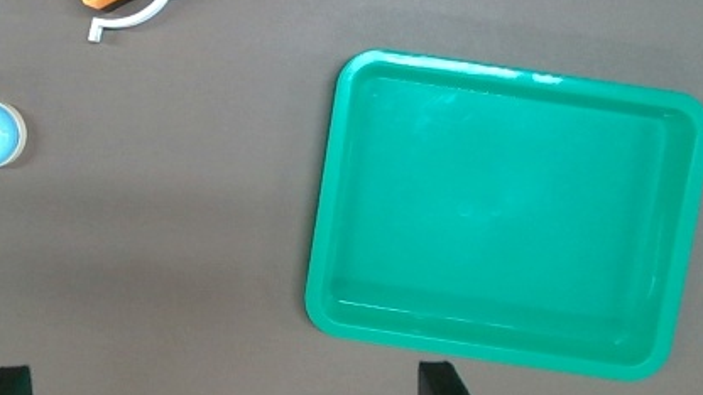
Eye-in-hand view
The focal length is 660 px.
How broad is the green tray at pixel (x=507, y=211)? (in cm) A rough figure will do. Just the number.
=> 32
